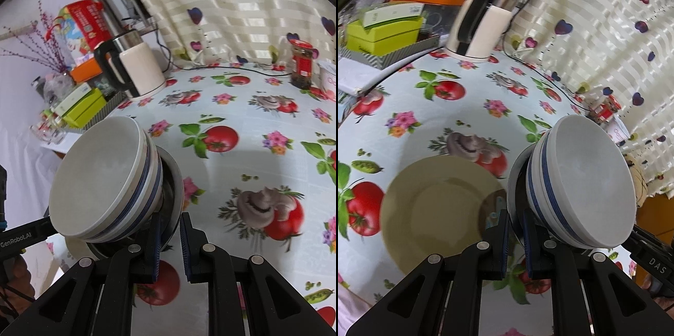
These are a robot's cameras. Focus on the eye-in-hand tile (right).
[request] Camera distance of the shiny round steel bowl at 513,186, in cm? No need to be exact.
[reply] roughly 13 cm
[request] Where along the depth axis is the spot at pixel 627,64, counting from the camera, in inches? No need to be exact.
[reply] roughly 14 in
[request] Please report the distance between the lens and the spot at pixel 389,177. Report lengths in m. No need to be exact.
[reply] roughly 0.16 m
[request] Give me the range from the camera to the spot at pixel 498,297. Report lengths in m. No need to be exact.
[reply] roughly 0.15 m
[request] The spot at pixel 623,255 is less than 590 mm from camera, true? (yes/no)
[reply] yes
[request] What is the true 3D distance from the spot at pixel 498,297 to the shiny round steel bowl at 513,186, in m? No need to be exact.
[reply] roughly 0.15 m
